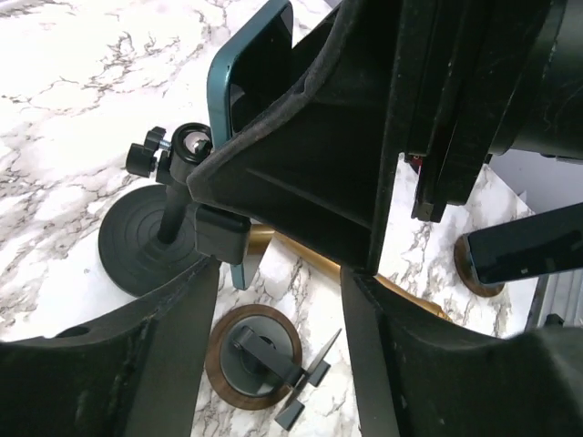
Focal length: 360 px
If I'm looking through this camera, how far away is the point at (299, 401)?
33.9 centimeters
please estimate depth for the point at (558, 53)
8.4 centimeters
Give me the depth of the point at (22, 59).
34.5 centimeters
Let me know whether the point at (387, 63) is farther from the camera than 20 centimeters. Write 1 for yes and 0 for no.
0
